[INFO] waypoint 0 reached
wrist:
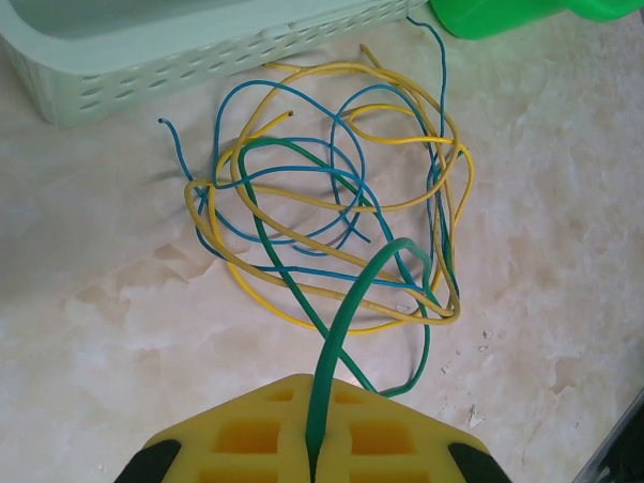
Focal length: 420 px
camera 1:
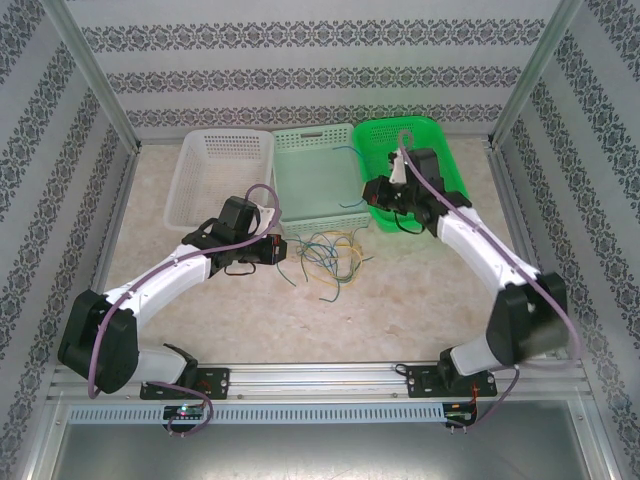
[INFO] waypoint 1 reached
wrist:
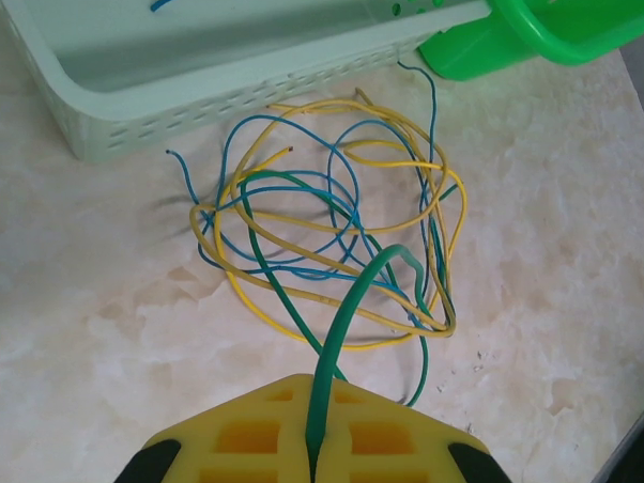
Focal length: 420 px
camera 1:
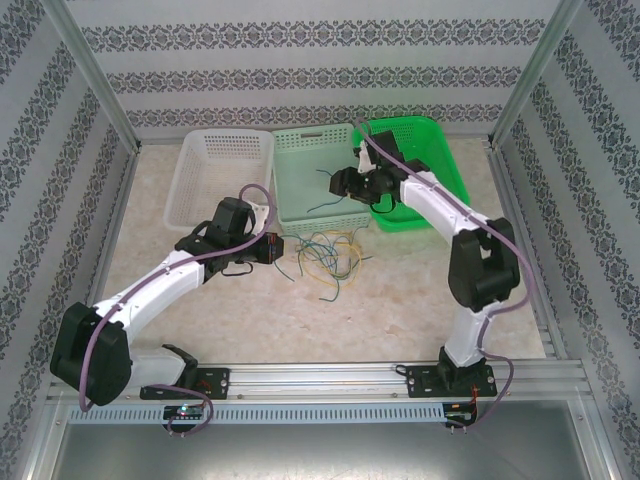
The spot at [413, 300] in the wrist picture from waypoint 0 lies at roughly 268 mm from the camera.
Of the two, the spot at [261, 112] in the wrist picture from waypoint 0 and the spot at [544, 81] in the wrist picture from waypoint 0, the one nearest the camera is the spot at [261, 112] in the wrist picture from waypoint 0.
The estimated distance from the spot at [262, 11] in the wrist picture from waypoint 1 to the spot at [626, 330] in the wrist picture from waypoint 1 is 436 mm.
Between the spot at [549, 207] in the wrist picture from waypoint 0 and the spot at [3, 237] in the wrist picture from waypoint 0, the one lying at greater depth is the spot at [549, 207] in the wrist picture from waypoint 0.
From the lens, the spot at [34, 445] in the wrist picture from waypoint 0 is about 160 mm away.
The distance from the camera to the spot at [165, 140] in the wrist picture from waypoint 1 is 224 mm.
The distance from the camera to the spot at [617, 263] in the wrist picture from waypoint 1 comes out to 431 mm.
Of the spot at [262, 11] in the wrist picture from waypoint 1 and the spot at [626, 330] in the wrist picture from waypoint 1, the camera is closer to the spot at [262, 11] in the wrist picture from waypoint 1.
